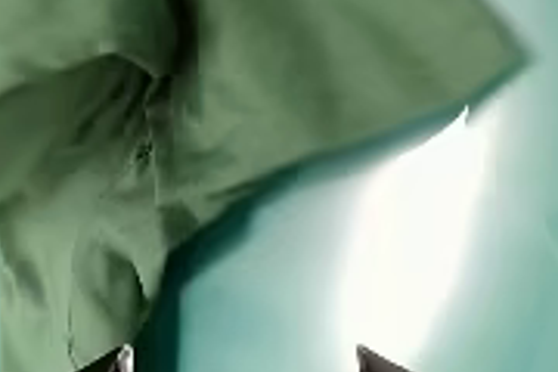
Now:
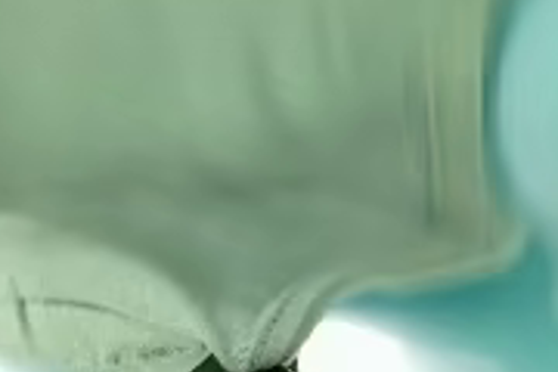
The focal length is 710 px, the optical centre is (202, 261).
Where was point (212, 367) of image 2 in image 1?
on the gripper
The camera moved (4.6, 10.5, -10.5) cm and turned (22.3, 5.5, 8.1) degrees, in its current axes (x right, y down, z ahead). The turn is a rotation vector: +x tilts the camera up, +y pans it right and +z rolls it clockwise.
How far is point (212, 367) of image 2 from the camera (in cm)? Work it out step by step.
Same point in image 1: it moves with the camera, so can't triangulate
Estimated depth ≈ 15.2 cm
